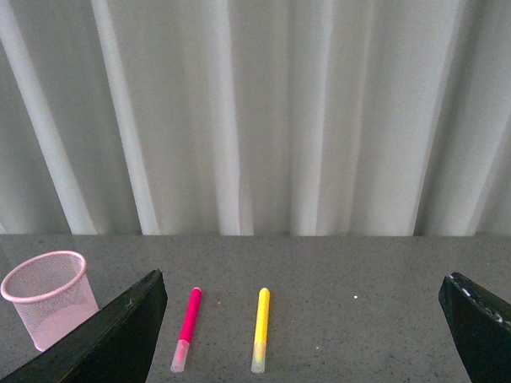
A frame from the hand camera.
Were the cup exchanged with an item placed at the very middle of the picture, in which direction, left or right, would the item be carried? Answer: Left
Would shifting the gripper to the right, as the camera sees it, shrink its sideways misalignment with the cup? Answer: No
